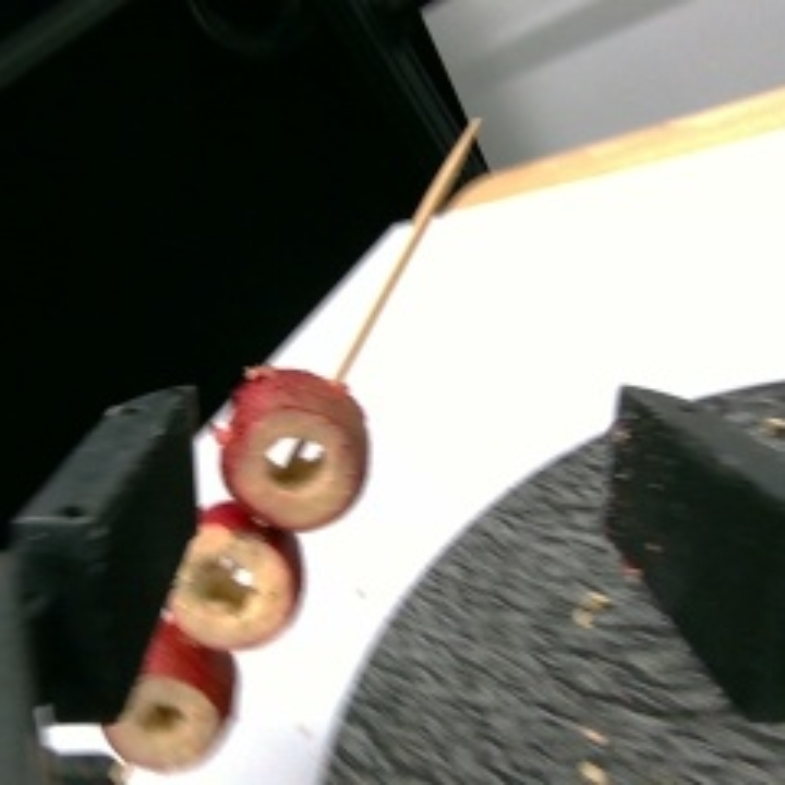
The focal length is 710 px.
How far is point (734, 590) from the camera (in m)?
0.075
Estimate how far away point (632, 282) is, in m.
0.323
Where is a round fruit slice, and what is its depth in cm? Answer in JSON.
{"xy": [161, 734], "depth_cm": 14.6}
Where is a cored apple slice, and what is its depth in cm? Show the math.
Pixel: (299, 498)
Endpoints: (226, 427), (365, 474)
Size in pixels = sqrt((365 - 226)**2 + (474 - 427)**2) = 147 px
Actual size ~ 2.8 cm
Depth = focal length * actual size / size in pixels = 710 * 2.8 / 147 = 13.5 cm
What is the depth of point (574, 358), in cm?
30.9
